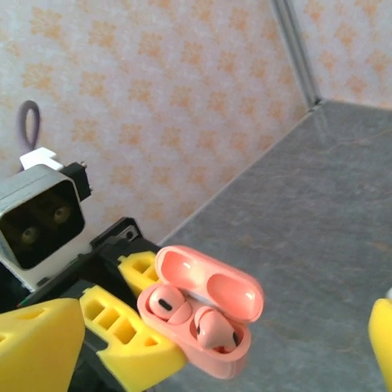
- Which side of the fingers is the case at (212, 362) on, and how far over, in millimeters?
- 6 millimetres to the left.
